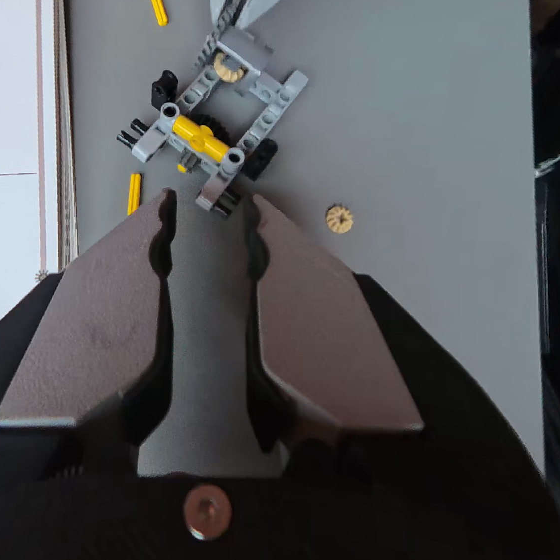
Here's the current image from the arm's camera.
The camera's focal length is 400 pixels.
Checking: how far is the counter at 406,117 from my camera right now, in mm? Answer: Maybe 211 millimetres.
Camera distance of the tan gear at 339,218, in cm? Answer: Depth: 19.4 centimetres.
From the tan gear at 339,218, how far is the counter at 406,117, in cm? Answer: ~6.8 centimetres
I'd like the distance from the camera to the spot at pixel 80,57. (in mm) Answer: 158 millimetres from the camera.
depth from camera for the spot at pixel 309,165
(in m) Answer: It's about 0.191 metres away.
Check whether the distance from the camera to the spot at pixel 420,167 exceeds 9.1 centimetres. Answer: Yes.
